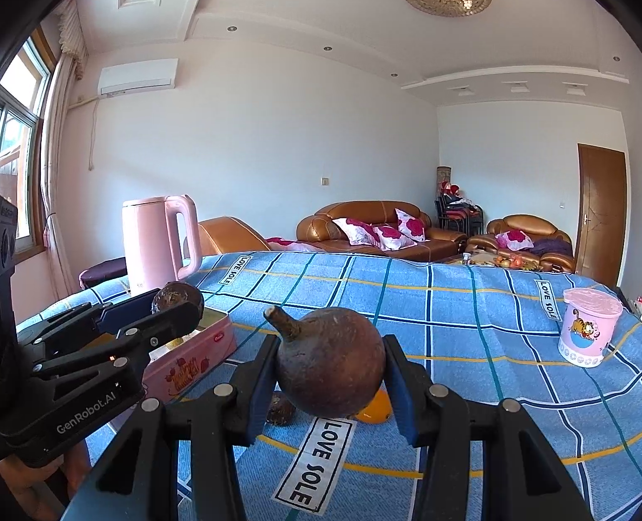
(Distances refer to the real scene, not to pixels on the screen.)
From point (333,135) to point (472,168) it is 2.52 m.
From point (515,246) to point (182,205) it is 3.32 m.
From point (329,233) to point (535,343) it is 2.32 m.
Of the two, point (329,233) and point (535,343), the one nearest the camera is point (535,343).
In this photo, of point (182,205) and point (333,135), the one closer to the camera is point (182,205).
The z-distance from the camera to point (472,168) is 3.59 m.
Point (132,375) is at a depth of 0.07 m.
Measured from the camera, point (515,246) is 2.47 m away.
